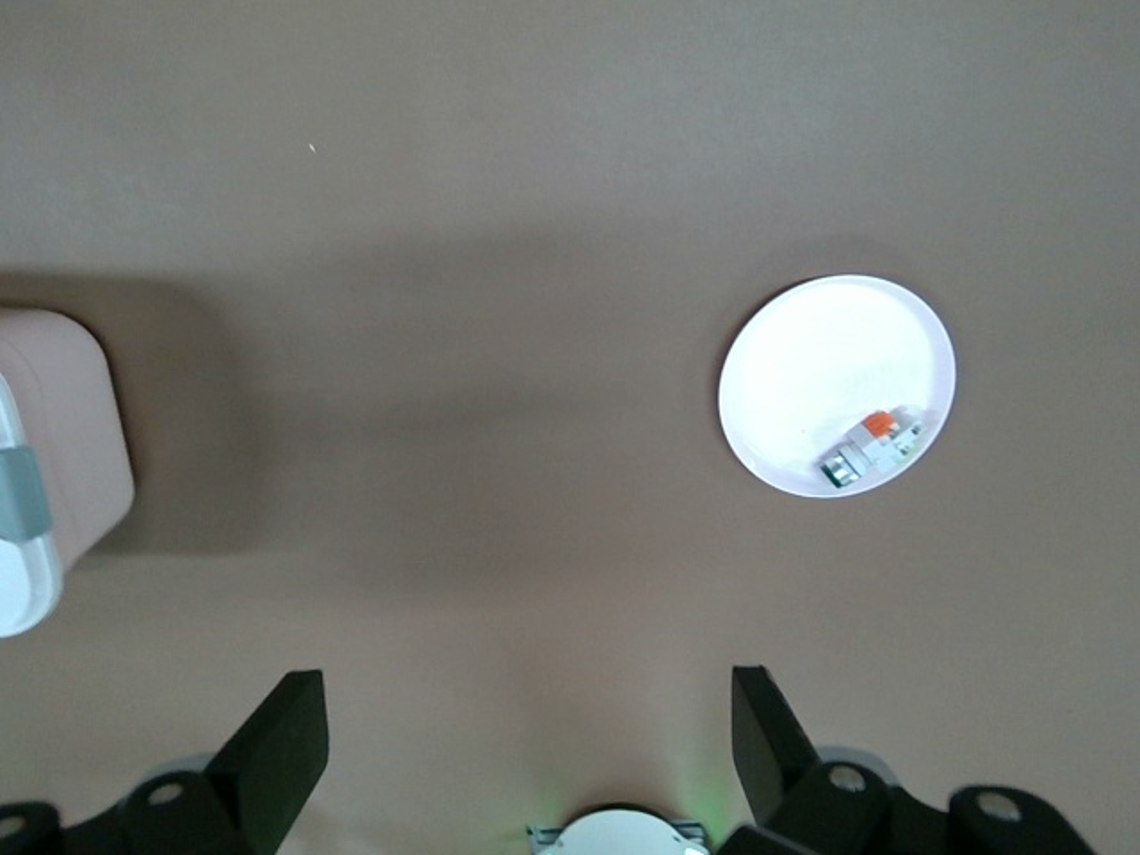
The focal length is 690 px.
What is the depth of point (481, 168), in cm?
51.4
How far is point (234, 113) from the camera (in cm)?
50.6
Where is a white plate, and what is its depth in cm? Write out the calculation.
Location: (845, 348)
Edges: (720, 385), (953, 385)
Size in the image = 953 - 720 = 233 px
Physical size ≈ 18.5 cm
Depth = focal length · physical size / size in the image = 690 · 18.5 / 233 = 54.8 cm
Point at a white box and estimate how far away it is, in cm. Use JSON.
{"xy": [65, 467], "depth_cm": 50.3}
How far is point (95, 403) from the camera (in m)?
0.545
